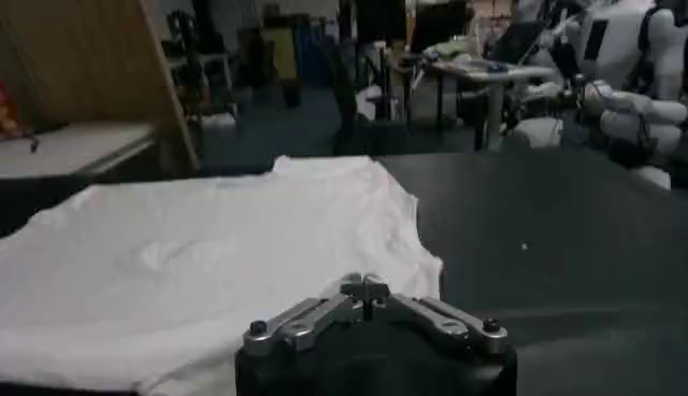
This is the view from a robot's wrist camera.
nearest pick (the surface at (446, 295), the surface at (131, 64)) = The surface at (446, 295)
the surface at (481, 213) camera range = 48.9 centimeters
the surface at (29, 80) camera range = 139.3 centimeters
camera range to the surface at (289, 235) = 47.5 centimeters
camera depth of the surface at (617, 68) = 161.9 centimeters
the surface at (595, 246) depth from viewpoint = 40.3 centimeters
